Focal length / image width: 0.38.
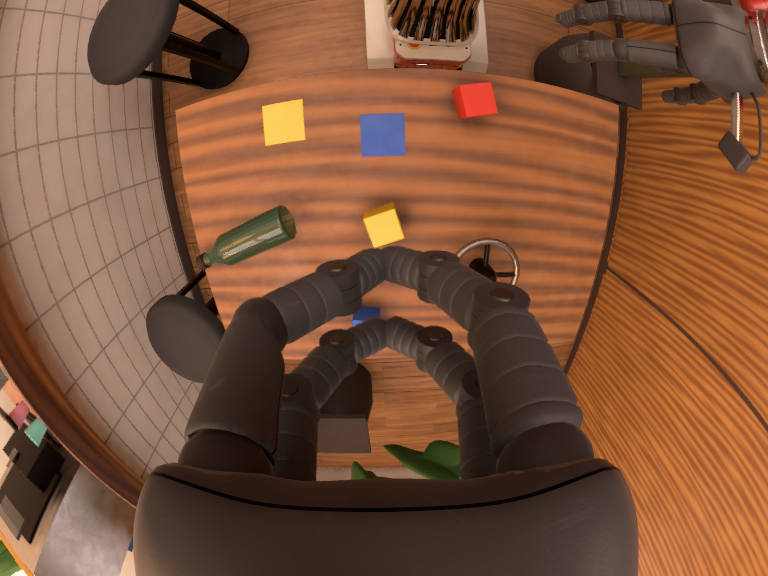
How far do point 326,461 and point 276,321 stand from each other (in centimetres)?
283.7

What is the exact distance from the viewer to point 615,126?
0.409 m

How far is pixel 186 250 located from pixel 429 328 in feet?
5.433

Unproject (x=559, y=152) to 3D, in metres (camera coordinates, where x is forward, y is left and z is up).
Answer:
(0.448, -0.337, 0.260)

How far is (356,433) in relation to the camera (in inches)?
54.72

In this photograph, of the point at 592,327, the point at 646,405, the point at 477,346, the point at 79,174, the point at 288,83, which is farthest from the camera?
the point at 592,327

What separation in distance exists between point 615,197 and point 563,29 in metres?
0.948

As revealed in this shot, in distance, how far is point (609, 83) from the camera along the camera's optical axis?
0.641 metres

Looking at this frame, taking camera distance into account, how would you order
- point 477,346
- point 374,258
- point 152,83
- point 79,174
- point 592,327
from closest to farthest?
1. point 477,346
2. point 374,258
3. point 79,174
4. point 152,83
5. point 592,327

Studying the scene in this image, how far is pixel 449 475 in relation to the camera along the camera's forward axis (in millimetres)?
860

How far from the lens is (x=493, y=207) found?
0.506m

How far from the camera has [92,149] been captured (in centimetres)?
62.0

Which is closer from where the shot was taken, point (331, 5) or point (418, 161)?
point (418, 161)

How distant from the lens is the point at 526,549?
2.0cm

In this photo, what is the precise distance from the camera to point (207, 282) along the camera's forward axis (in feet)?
4.790

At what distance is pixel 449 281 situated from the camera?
9.4 centimetres

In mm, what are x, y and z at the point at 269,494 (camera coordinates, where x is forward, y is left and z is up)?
(30, 15, -28)

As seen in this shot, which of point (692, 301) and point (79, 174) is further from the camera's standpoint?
point (692, 301)

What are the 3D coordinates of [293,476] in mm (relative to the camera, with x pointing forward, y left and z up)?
(68, 26, -54)

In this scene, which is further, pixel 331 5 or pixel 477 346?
pixel 331 5

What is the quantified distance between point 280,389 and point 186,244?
66.26 inches

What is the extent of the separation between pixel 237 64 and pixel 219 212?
0.996m

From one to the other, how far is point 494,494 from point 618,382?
184.7cm
